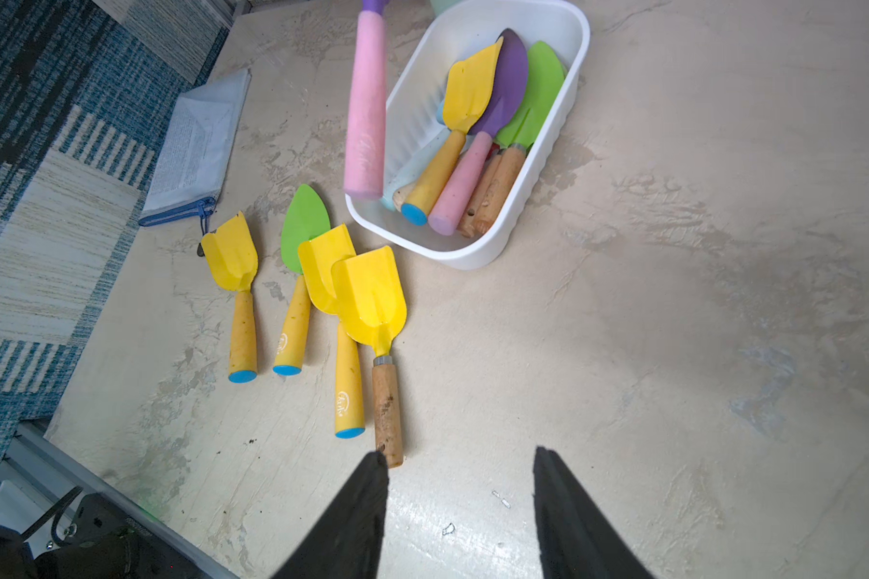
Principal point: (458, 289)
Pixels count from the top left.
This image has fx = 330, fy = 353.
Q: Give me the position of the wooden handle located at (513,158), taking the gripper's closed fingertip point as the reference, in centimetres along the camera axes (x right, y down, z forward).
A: (5.0, -15.9, 19.8)
